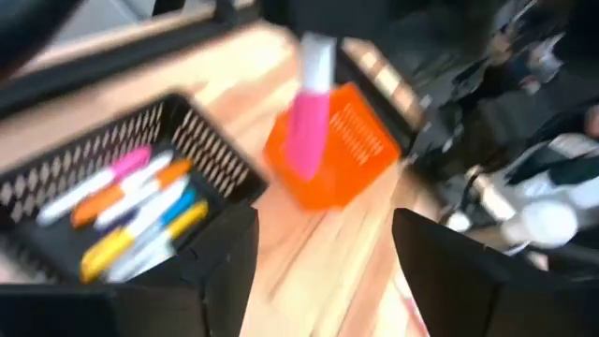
- How far should you strafe to line up with the white cap at (x=544, y=225) in cm?
- 29.1 cm right
- Measure the gap from the fingertips to the marker at (x=136, y=158). (Unit: cm)
- 20.0 cm
- Advance the TCP 50 cm along its approach direction: would it remain short of the white cap at (x=544, y=225)? (Y/N)
- N
- Please tell me if, in the camera image, the end effector must shift up or down to be aimed at the white cap at (x=544, y=225).
- Down
